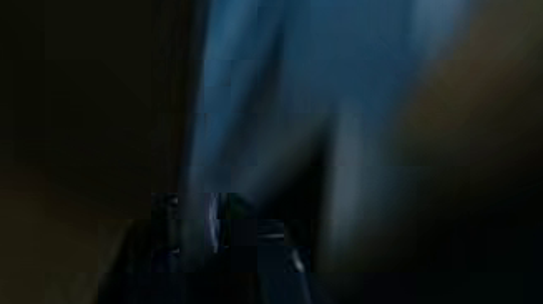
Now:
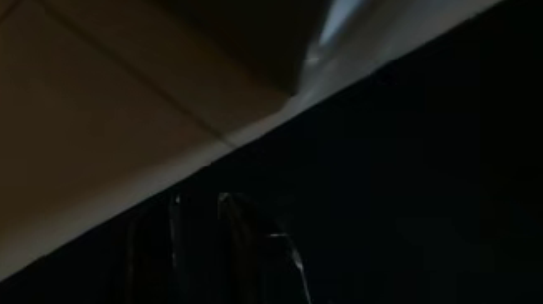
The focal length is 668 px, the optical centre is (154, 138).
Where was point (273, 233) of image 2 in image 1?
on the gripper
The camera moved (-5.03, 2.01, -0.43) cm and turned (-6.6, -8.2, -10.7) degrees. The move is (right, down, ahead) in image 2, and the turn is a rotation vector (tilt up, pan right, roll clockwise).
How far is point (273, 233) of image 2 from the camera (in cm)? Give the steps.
Same point in image 1: it moves with the camera, so can't triangulate
Depth ≈ 8.8 cm
